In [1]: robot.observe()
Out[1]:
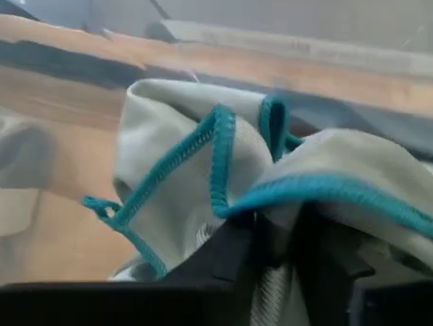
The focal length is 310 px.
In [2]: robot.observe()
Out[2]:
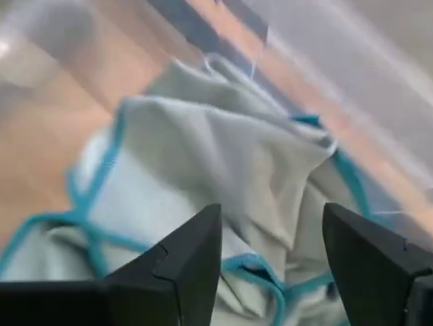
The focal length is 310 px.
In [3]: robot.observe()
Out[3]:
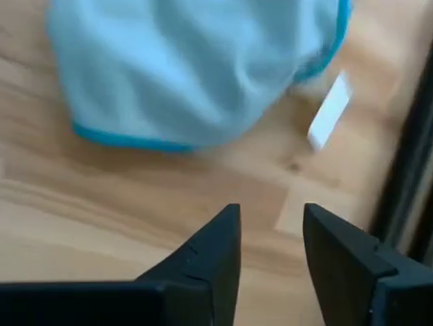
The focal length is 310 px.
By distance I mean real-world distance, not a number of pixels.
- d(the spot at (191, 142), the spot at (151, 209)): 0.052m
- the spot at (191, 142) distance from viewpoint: 0.188m
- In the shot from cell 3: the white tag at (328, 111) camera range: 0.234m
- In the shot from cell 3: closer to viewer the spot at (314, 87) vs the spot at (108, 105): the spot at (108, 105)
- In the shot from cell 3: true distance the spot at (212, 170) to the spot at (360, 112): 0.133m
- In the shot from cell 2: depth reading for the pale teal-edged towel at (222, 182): 0.159m
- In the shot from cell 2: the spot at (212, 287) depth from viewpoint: 0.088m
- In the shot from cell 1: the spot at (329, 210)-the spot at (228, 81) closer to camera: the spot at (329, 210)
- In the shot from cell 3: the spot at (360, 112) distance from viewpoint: 0.244m
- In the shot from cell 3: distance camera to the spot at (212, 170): 0.211m
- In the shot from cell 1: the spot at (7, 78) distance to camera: 0.289m
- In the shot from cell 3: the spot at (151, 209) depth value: 0.202m
